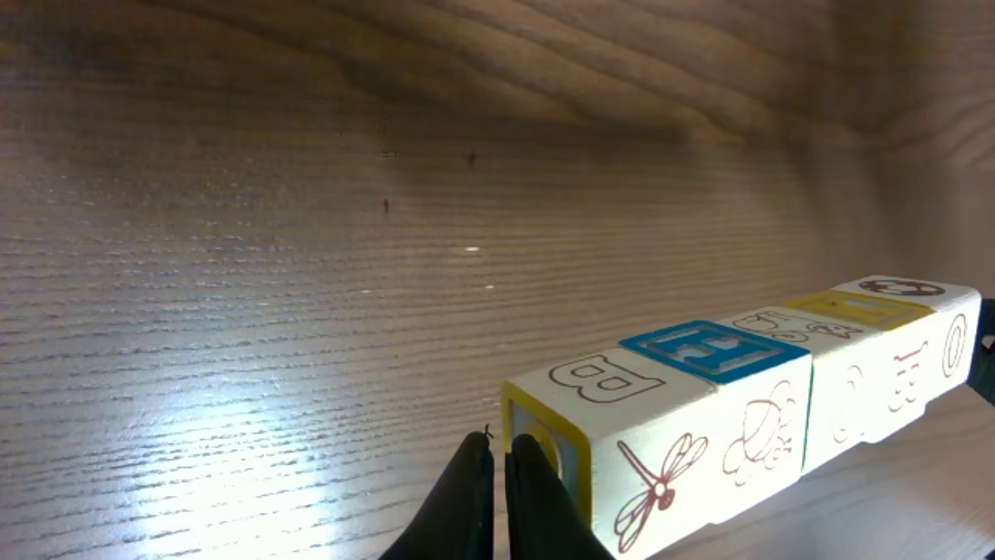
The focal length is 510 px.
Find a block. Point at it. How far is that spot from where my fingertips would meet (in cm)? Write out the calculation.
Where the fingertips would meet: pixel (496, 459), depth ~ 9.5 cm
Block: pixel (841, 343), depth ~ 12.1 cm
Forward = object depth - fingertip depth = 12.1 - 9.5 = 2.6 cm
Right of the fingertips ~ 8.3 cm
Down from the fingertips ~ -1.9 cm
Distance = sqrt(forward**2 + right**2 + down**2) = sqrt(2.6**2 + 8.3**2 + (-1.9)**2) = 8.9 cm
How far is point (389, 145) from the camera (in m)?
0.179
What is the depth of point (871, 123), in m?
0.332
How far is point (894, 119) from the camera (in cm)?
34.5
